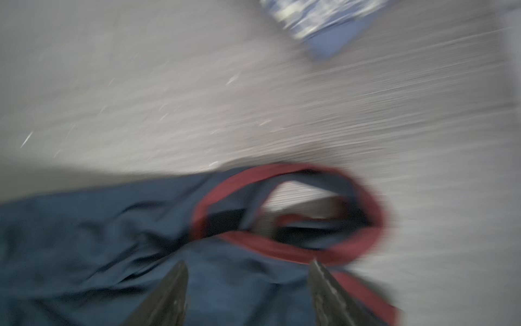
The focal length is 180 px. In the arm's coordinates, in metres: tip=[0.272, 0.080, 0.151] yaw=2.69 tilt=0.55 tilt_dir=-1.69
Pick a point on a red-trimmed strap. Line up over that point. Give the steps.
Red-trimmed strap: at (386, 311)
Where the gripper would land: (271, 211)
Offset right in the picture ≈ 0.130 m
Offset up in the picture ≈ -0.103 m
Picture right, in the arm's axes = (cos(yaw), sin(yaw)) = (cos(2.69), sin(2.69)) = (-0.900, 0.436)
Picture up, in the arm's axes = (-sin(yaw), cos(yaw)) = (-0.436, -0.900)
Move = offset right × picture right + offset up × picture up = 0.130 × (-0.900, 0.436) + (-0.103) × (-0.436, -0.900) = (-0.072, 0.149) m
Target = tip + move = (0.272, 0.080) + (-0.072, 0.149) = (0.200, 0.229) m
Distance to move = √((-0.072)² + 0.149²) = 0.165 m
Lined up before moving (within 0.02 m)? 0.165 ≥ 0.02, so no
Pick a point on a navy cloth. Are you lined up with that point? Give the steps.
Navy cloth: at (91, 247)
Where the gripper would land: (271, 211)
Offset right in the picture ≈ -0.262 m
Offset up in the picture ≈ -0.056 m
Picture right, in the arm's axes = (cos(yaw), sin(yaw)) = (cos(2.69), sin(2.69)) = (-0.900, 0.436)
Picture up, in the arm's axes = (-sin(yaw), cos(yaw)) = (-0.436, -0.900)
Move = offset right × picture right + offset up × picture up = -0.262 × (-0.900, 0.436) + (-0.056) × (-0.436, -0.900) = (0.260, -0.064) m
Target = tip + move = (0.272, 0.080) + (0.260, -0.064) = (0.532, 0.016) m
Distance to move = √(0.260² + (-0.064)²) = 0.268 m
Lined up (within 0.02 m)? 0.268 ≥ 0.02, so no
